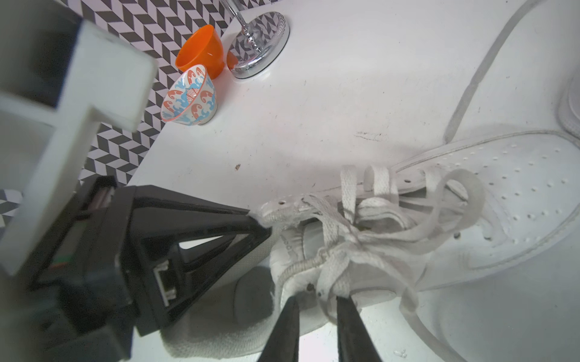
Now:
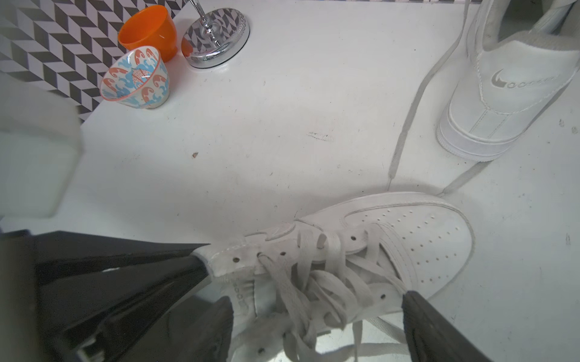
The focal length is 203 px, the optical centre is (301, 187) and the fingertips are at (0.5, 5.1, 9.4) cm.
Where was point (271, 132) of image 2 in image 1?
[314, 137]
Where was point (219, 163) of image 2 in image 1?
[260, 175]
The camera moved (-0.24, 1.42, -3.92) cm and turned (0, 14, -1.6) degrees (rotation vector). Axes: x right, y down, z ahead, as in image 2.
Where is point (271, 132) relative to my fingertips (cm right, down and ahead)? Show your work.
In image 1: (314, 137)
Lens distortion: small
Without the rotation = (314, 137) rotated by (0, -14, 1.6) degrees = (265, 136)
Disparity in x = 265 − 271 = -6 px, too small to triangulate
Depth by eye ≈ 30.5 cm
Right of the camera ≈ -4.4 cm
Down from the camera ≈ -7.7 cm
Offset = (right, down, depth) − fingertips = (-4.4, -7.7, 30.5) − (0.5, 5.1, 9.4) = (-4.9, -12.8, 21.1) cm
Between the fingers? no
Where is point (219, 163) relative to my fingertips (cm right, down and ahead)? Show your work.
In image 1: (260, 175)
Lens distortion: small
Without the rotation = (260, 175) rotated by (0, -14, 1.6) degrees = (205, 172)
Disparity in x = 205 − 219 = -14 px
Pixels from centre = 205 − 301 = -96 px
Depth = (focal length × move right − pixels from centre × move ahead) / disparity = (203 × (-0.24) − (-96) × (-3.92)) / (-14) = (-48.72 − 376.32) / (-14) = -425.04 / (-14) = 30.4 cm
Right of the camera ≈ -12.3 cm
Down from the camera ≈ -3.4 cm
Offset = (right, down, depth) − fingertips = (-12.3, -3.4, 30.4) − (0.5, 5.1, 9.4) = (-12.8, -8.5, 21.0) cm
Between the fingers? no
